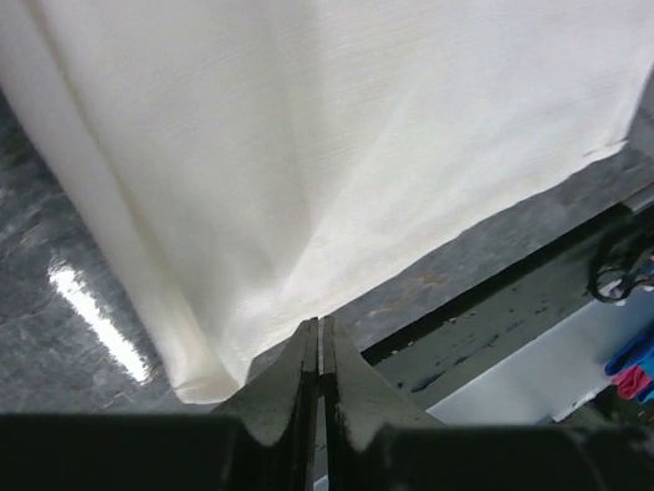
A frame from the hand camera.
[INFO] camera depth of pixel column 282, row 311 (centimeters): 21
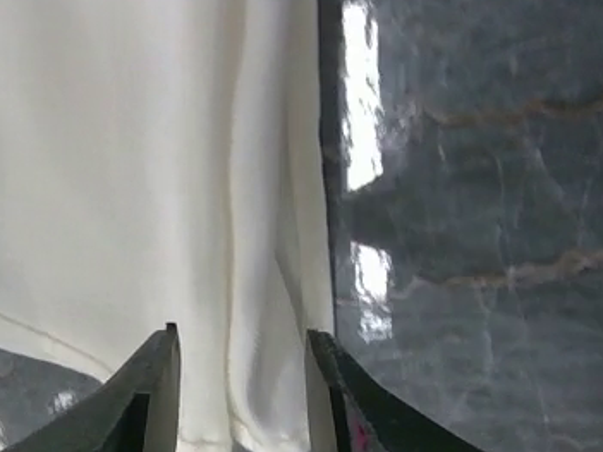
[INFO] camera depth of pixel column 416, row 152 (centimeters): 16
